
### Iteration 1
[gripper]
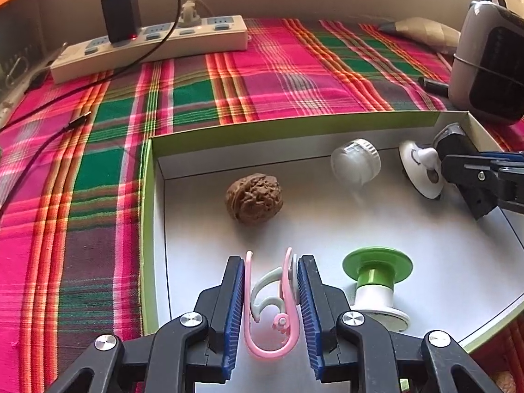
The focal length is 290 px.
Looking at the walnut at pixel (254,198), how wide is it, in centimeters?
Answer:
2.9 cm.

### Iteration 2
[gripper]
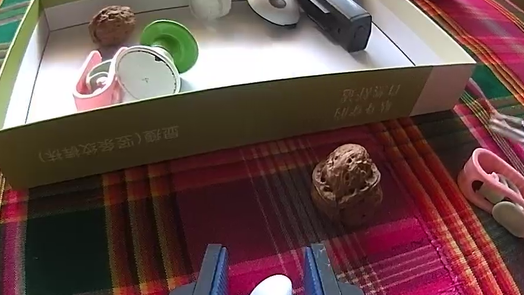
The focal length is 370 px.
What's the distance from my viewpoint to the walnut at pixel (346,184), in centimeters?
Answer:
12.7 cm.
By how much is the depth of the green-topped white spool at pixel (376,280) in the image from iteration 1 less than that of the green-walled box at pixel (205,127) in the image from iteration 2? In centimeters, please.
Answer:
3.9 cm.
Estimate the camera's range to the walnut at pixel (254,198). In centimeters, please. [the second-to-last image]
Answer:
13.6 cm.
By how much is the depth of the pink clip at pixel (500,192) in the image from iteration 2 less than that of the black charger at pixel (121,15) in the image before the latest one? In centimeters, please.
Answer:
11.1 cm.
